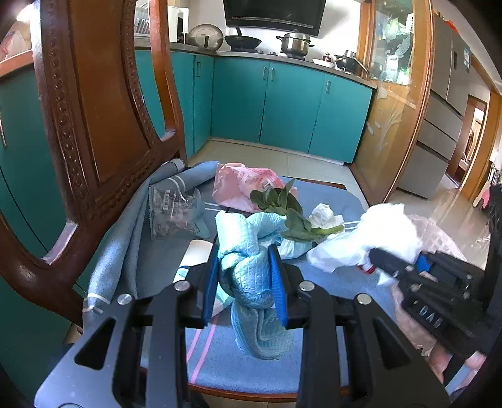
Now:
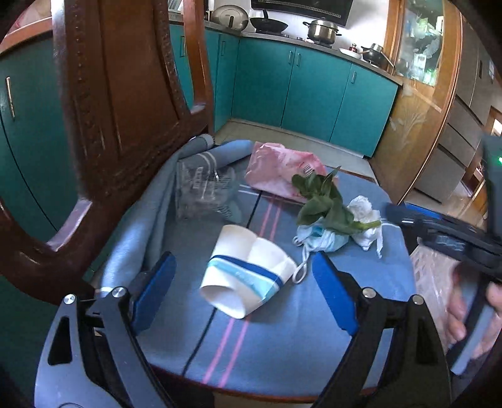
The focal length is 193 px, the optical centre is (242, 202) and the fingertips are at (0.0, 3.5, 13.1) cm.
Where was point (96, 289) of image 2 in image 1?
[84, 298]
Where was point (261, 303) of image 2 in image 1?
[222, 307]
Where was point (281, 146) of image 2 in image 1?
[241, 165]
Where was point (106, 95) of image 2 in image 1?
[84, 133]
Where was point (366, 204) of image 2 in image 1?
[327, 211]
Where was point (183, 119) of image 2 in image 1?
[153, 147]
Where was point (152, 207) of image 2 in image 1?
[128, 228]
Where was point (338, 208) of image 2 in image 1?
[294, 217]
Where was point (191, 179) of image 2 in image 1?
[161, 202]
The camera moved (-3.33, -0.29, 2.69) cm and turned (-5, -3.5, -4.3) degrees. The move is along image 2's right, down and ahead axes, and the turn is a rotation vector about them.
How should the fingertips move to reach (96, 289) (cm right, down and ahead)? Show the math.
In image 1: (84, 298)
Lens distortion: too large to triangulate
Depth by eye ≈ 12.9 cm
Right of the camera ≈ -13.9 cm
Down from the camera ≈ 8.3 cm
From the fingertips = (right, down, depth) − fingertips = (-13.9, 8.3, 12.9) − (0.0, 3.5, 13.1) = (-13.9, 4.8, -0.2) cm
Would the fingertips close on that exact spot? no
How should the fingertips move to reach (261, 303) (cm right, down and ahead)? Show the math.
In image 1: (222, 307)
Lens distortion: too large to triangulate
Depth by eye ≈ 15.7 cm
Right of the camera ≈ 1.7 cm
Down from the camera ≈ 9.2 cm
From the fingertips = (right, down, depth) − fingertips = (1.7, 9.2, 15.7) − (0.0, 3.5, 13.1) = (1.7, 5.7, 2.6) cm
Would the fingertips close on that exact spot? no
